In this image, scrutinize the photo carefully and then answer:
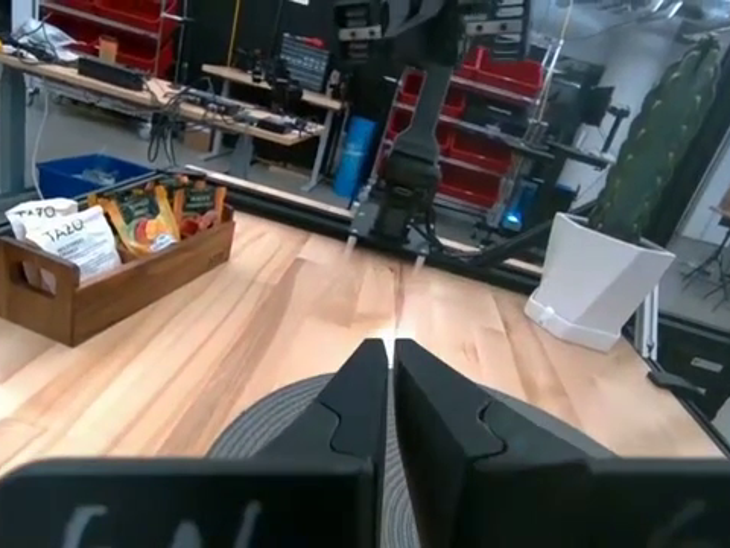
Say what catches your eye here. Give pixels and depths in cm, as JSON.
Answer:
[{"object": "organizer", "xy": [130, 286], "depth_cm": 40.5}]

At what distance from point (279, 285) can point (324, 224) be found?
22.9 centimetres

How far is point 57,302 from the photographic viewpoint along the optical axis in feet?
1.142

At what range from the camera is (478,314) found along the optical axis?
2.088 ft

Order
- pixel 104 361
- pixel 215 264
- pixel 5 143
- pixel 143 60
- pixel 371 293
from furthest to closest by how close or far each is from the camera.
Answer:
pixel 143 60, pixel 5 143, pixel 371 293, pixel 215 264, pixel 104 361

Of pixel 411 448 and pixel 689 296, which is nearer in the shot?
pixel 411 448

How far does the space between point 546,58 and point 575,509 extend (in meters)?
4.719

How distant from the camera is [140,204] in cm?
45.9

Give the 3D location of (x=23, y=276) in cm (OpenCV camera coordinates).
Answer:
(-25.1, 0.2, 34.9)

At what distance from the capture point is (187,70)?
4722 mm

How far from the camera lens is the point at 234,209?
759 mm

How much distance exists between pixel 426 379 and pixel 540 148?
14.116ft

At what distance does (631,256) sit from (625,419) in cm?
19.2

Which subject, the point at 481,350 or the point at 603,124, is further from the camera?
the point at 603,124

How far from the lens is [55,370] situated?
1.084ft

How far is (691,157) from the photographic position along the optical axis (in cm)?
64.3

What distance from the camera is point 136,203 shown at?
45.4cm

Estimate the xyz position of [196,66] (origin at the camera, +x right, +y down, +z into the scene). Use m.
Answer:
(-1.640, -2.019, 4.724)
